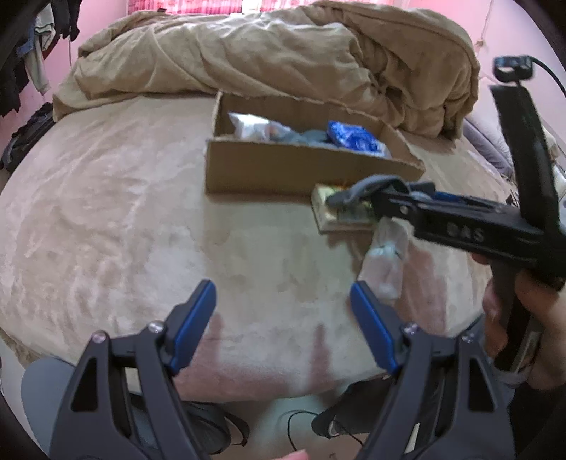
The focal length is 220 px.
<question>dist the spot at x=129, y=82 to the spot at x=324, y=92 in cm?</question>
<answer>About 44.4 cm, straight-line.</answer>
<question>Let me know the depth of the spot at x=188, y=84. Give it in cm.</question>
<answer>The camera is 34.7 cm from the spot at x=188, y=84.</answer>
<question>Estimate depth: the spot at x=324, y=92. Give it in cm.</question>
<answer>That's 37.5 cm.</answer>
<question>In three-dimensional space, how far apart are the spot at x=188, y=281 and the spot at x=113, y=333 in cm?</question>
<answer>Straight line: 8.7 cm.</answer>
